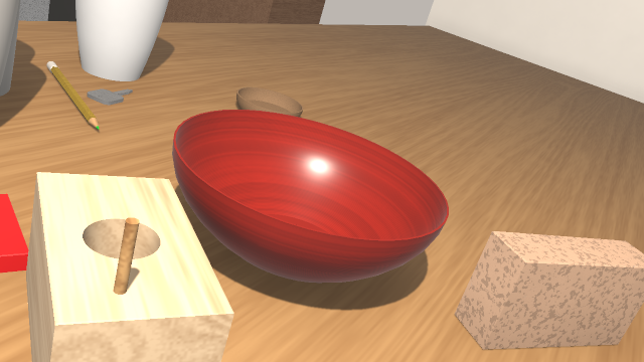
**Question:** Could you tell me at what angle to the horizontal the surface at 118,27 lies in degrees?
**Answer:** 82

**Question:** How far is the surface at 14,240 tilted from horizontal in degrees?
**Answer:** 0

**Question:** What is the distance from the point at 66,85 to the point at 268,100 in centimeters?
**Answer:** 21.2

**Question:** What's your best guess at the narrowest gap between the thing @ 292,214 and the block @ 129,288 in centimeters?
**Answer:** 1.1

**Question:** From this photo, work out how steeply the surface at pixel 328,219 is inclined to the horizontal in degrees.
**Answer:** 34

